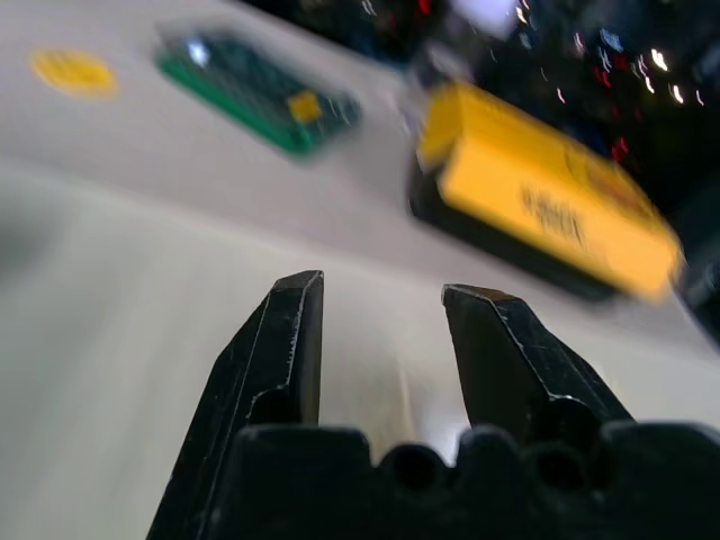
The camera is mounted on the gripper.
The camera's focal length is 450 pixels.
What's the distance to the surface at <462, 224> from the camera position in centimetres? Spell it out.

Thirty-two centimetres.

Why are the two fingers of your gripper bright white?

They aren't white; the gripper's two fingers are black.

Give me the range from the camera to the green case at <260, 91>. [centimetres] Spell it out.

Thirty-four centimetres.

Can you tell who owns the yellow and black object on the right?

No, I can't tell who owns it from this photo.

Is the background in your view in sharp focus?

No, the background is blurry, while the gripper fingers are sharper.

